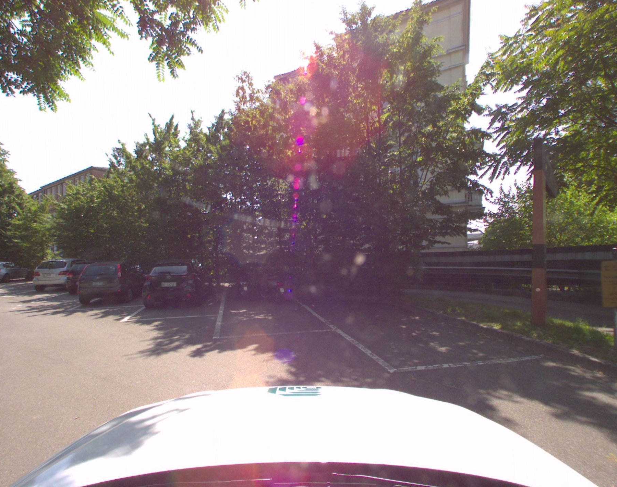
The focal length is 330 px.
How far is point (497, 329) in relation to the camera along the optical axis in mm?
5968

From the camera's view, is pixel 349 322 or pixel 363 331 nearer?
pixel 363 331

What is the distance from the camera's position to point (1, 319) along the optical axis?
872cm

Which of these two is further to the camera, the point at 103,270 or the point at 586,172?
the point at 586,172

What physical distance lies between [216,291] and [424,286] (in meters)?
8.53

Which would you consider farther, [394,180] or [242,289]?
[242,289]

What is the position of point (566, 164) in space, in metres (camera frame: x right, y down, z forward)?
(9.39, -2.82, 12.93)

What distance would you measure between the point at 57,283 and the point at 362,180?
15.4 m

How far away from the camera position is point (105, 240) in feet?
58.9

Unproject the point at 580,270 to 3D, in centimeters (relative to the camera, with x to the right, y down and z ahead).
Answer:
(785, 79, 1010)

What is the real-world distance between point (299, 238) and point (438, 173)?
5.64m

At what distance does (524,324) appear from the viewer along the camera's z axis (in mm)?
5937

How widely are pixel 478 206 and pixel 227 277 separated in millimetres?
14091

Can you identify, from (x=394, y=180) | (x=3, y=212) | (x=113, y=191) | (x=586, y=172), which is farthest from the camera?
(x=3, y=212)

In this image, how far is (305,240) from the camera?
1211cm

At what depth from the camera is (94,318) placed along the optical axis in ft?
27.8

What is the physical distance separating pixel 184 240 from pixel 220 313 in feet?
22.7

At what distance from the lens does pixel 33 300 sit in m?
12.5

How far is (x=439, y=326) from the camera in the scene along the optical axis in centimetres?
675

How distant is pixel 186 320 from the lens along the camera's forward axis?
7940mm

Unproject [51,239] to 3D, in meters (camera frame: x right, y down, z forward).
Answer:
(-17.83, -0.24, 22.09)

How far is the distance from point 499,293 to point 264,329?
28.8 feet

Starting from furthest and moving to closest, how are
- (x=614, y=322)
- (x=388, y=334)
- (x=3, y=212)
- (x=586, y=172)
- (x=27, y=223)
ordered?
(x=3, y=212), (x=27, y=223), (x=586, y=172), (x=614, y=322), (x=388, y=334)
